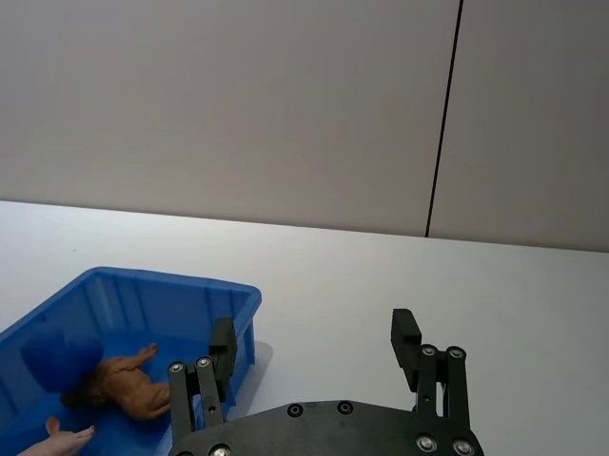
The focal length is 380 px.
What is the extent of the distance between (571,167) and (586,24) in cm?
17.0

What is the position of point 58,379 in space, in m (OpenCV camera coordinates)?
(-0.196, 0.122, 0.298)

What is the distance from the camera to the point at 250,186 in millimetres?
608

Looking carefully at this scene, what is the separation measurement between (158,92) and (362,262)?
0.396m

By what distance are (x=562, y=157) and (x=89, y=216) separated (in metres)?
0.733

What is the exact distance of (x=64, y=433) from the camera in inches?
10.37

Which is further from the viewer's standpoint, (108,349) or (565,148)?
(565,148)

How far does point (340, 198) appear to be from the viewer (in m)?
0.585

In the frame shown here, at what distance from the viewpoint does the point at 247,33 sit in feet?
1.654

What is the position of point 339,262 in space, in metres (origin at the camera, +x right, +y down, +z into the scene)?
(0.049, 0.047, 0.513)

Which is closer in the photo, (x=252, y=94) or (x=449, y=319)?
(x=449, y=319)

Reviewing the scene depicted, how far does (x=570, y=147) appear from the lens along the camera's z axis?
48.1 centimetres

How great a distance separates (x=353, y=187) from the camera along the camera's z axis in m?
0.572

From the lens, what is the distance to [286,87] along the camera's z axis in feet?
1.724

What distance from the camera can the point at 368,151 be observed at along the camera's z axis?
54.3 cm

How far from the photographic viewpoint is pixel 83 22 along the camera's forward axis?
0.540 metres

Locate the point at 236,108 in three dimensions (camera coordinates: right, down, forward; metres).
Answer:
(-0.098, -0.178, 0.553)

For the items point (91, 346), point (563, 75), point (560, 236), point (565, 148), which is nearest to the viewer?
point (91, 346)

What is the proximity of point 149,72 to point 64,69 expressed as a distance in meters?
0.146

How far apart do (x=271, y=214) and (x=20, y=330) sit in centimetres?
38.6

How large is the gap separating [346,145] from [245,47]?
19.5cm

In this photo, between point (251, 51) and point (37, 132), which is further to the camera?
point (37, 132)

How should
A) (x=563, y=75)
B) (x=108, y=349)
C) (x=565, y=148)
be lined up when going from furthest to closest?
1. (x=565, y=148)
2. (x=563, y=75)
3. (x=108, y=349)
